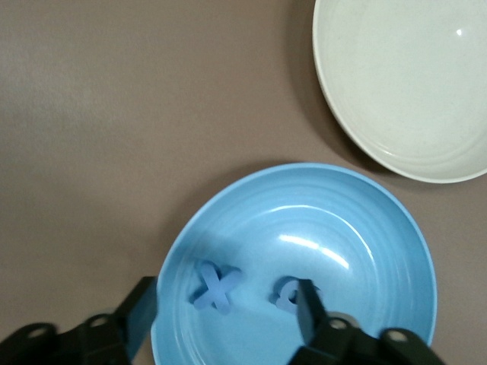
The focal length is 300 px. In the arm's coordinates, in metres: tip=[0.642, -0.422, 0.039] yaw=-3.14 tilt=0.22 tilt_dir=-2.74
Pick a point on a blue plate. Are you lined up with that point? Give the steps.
Blue plate: at (318, 222)
Spot straight below the gripper: (220, 278)
Offset right in the image ≈ 0.072 m
Offset up in the image ≈ 0.035 m
Image right, in the arm's axes = (cos(yaw), sin(yaw)) = (cos(-3.14), sin(-3.14)) = (-1.000, -0.002)
Image up, in the arm's axes = (-sin(yaw), cos(yaw)) = (0.002, -1.000)
Move = offset right * image right + offset up * image up = 0.072 * (-1.000, -0.002) + 0.035 * (0.002, -1.000) = (-0.072, -0.035) m
Goal = tip + move = (0.642, -0.422) + (-0.072, -0.035) = (0.570, -0.457) m
Length of the move = sqrt((-0.072)^2 + (-0.035)^2) = 0.080 m
Lined up (within 0.02 m)? 0.080 >= 0.02, so no
